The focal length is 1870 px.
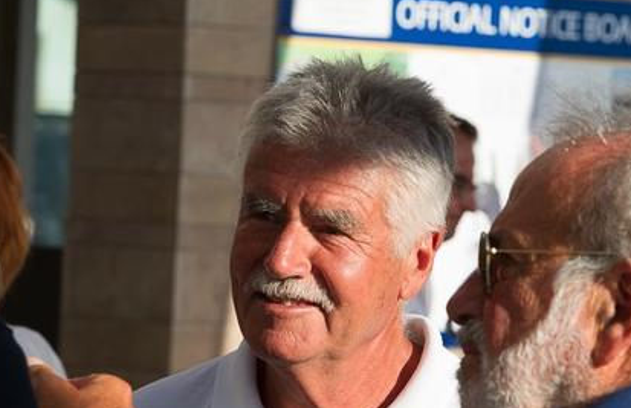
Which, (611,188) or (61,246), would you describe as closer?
(611,188)

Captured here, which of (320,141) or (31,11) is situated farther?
(31,11)

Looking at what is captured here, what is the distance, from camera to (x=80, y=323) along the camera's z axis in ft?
25.6

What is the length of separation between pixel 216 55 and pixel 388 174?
170 inches

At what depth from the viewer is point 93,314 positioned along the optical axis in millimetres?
7767

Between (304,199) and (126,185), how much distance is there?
4416mm

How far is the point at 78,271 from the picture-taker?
7.80m

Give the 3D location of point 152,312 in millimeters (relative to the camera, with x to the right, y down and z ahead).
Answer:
(-674, 447, 7700)

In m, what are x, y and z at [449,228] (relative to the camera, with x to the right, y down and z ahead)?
(0.45, 0.08, 6.24)

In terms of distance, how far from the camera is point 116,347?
7759mm

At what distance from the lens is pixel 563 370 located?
2549 millimetres

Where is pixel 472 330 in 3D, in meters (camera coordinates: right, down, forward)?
(0.23, 0.19, 2.76)

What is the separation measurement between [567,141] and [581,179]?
14cm

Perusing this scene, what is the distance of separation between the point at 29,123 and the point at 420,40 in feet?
8.52

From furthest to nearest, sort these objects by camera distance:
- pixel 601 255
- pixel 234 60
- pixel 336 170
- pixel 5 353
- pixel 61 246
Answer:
pixel 61 246, pixel 234 60, pixel 336 170, pixel 601 255, pixel 5 353

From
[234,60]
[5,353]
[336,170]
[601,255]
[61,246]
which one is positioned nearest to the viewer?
[5,353]

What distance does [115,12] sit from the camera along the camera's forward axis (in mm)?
7760

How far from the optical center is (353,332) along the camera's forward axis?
11.1ft

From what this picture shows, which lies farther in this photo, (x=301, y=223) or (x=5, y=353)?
(x=301, y=223)

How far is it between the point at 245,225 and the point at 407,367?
0.40m

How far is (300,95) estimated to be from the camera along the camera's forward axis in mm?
3453

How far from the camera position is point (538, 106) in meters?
8.39

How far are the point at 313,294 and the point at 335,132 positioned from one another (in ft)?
0.98
